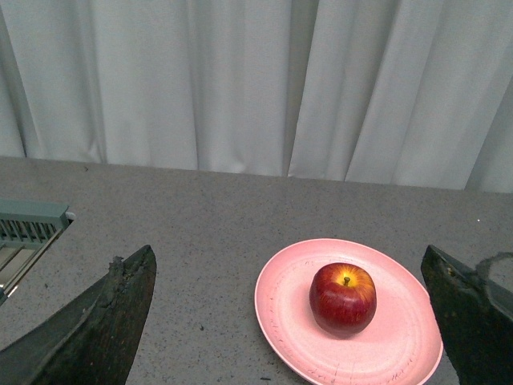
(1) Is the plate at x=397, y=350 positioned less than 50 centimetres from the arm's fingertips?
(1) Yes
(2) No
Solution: 1
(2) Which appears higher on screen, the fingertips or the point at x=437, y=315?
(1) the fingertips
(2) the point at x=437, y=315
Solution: 1
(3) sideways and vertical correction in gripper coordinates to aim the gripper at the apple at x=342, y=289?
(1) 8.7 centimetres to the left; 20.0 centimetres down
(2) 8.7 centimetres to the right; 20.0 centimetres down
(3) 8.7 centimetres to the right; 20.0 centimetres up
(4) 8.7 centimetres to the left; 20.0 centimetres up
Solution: 2
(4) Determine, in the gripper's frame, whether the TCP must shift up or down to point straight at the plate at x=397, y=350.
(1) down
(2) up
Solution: 1
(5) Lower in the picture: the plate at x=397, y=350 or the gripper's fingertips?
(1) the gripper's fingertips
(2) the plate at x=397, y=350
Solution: 2
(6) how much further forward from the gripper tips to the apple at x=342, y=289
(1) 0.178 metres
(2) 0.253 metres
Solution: 1
